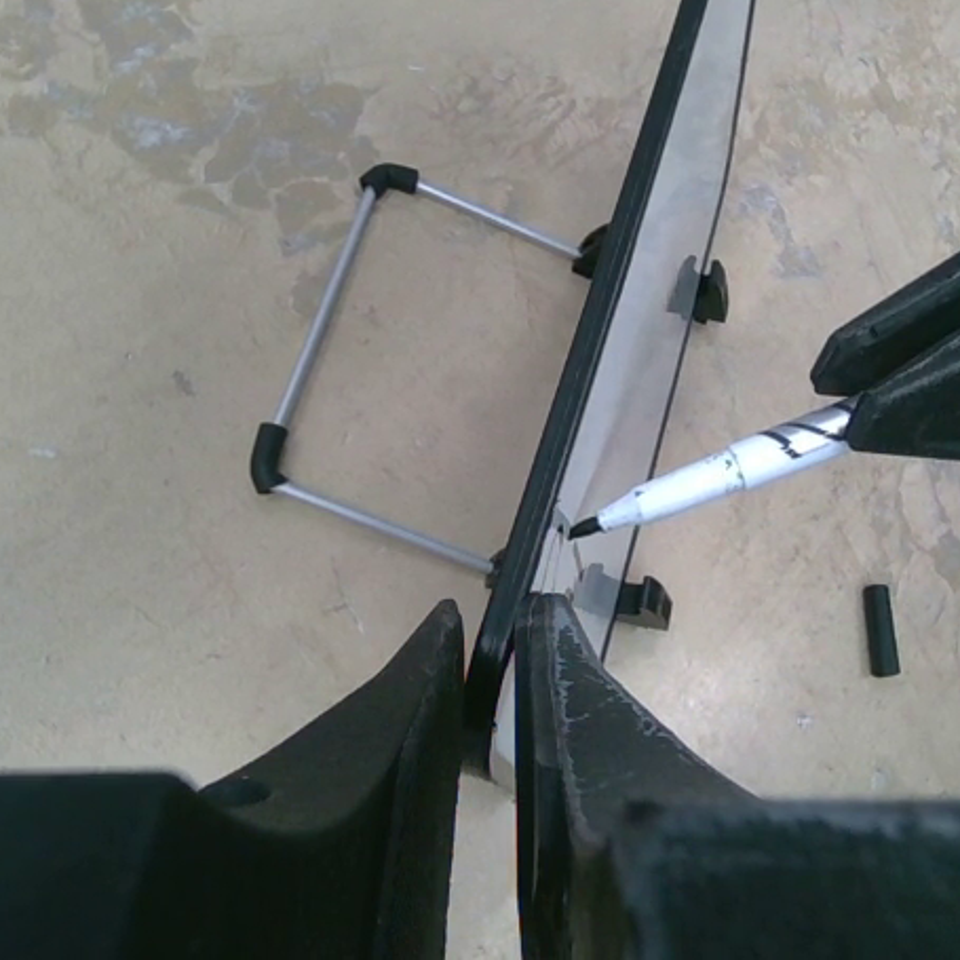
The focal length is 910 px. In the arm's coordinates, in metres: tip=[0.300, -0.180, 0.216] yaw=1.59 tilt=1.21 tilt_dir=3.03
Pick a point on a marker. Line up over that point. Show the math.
Marker: pixel (804, 442)
Where the gripper would land: (349, 707)
Gap right in the picture ~ 0.055 m
Gap up in the picture ~ 0.033 m
Picture right, in the arm's axes = (cos(yaw), sin(yaw)) = (cos(1.59), sin(1.59)) = (-0.019, 1.000)
Picture up, in the arm's axes = (-sin(yaw), cos(yaw)) = (-1.000, -0.019)
Move = gap right * picture right + gap up * picture up = 0.055 * (-0.019, 1.000) + 0.033 * (-1.000, -0.019) = (-0.034, 0.054) m
New position = tip + move = (0.300, -0.180) + (-0.034, 0.054) = (0.266, -0.126) m
Distance to move = sqrt((-0.034)**2 + 0.054**2) = 0.064 m
Lined up before the move (within 0.02 m)? 0.064 >= 0.02, so no
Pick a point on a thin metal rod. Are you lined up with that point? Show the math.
Thin metal rod: pixel (344, 511)
Where the gripper would land: (349, 707)
Gap right in the picture ~ -0.008 m
Gap up in the picture ~ 0.071 m
Picture right, in the arm's axes = (cos(yaw), sin(yaw)) = (cos(1.59), sin(1.59)) = (-0.019, 1.000)
Picture up, in the arm's axes = (-sin(yaw), cos(yaw)) = (-1.000, -0.019)
Move = gap right * picture right + gap up * picture up = -0.008 * (-0.019, 1.000) + 0.071 * (-1.000, -0.019) = (-0.071, -0.009) m
New position = tip + move = (0.300, -0.180) + (-0.071, -0.009) = (0.229, -0.189) m
Distance to move = sqrt((-0.071)**2 + (-0.009)**2) = 0.072 m
Lined up (within 0.02 m)? 0.072 >= 0.02, so no
